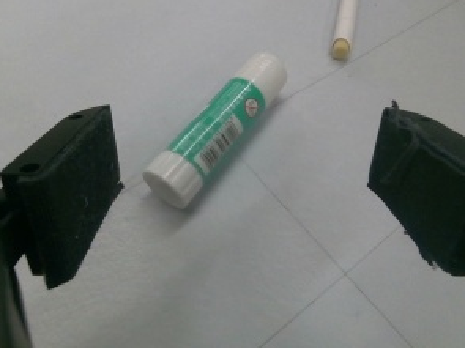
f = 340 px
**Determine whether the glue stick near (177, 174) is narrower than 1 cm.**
No.

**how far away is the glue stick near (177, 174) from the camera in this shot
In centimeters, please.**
That's 15.1 cm.

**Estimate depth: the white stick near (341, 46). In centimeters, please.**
Approximately 21.7 cm.

